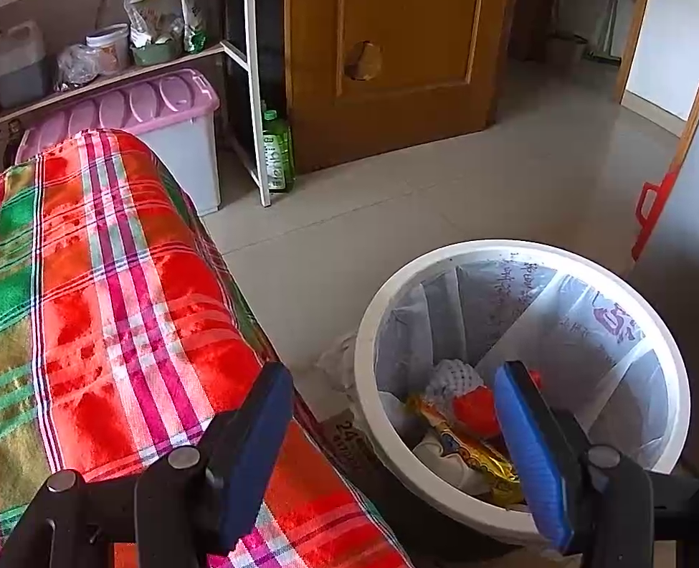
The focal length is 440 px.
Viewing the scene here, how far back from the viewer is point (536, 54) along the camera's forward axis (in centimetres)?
248.6

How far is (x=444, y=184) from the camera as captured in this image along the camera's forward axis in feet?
4.258

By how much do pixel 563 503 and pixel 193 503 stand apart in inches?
2.56

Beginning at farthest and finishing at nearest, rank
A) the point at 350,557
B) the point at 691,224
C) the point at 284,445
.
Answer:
the point at 691,224, the point at 284,445, the point at 350,557

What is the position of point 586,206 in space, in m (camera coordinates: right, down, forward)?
(0.758, -0.244, 1.252)

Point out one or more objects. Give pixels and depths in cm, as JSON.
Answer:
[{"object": "white trash bin", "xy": [675, 363], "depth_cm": 25.6}, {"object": "shelf rack", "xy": [66, 41], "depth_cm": 94.8}, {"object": "yellow wrapper", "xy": [474, 453], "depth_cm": 30.7}]

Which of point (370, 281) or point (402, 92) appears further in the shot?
point (402, 92)

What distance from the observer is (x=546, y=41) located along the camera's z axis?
8.044 feet

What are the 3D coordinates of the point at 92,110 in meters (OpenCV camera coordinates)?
(-0.702, -0.442, 0.967)

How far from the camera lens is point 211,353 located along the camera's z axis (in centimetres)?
22.3

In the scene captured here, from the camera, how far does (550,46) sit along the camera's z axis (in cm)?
246.1

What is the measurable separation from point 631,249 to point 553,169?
44.7 cm

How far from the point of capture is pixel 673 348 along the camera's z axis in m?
0.266

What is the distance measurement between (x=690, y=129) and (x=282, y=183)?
3.742ft

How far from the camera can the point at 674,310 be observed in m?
0.564

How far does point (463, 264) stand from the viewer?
358 mm

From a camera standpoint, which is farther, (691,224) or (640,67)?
(640,67)

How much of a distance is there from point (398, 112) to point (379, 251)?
532mm
